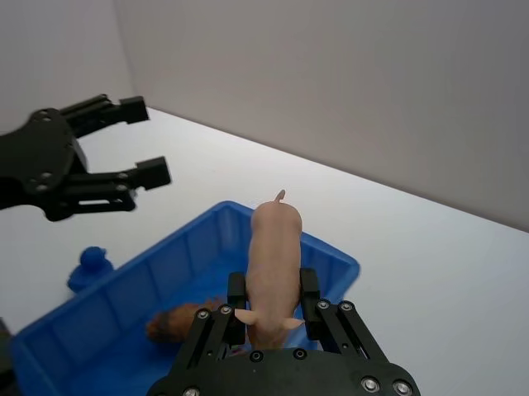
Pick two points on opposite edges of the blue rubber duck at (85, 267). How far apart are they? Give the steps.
Actual size ≈ 4.4 cm
Endpoints: (69, 278), (104, 256)
Size in the image = √((104 − 69)² + (278 − 256)²) = 41 px
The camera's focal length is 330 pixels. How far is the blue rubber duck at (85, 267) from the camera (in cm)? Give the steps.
Depth = focal length × actual size / size in the image = 330 × 4.4 / 41 = 35.4 cm
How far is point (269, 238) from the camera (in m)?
0.171
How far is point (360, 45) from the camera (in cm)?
47.1
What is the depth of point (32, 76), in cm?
71.2
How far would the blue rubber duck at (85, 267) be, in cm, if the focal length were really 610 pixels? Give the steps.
Depth = focal length × actual size / size in the image = 610 × 4.4 / 41 = 65.5 cm
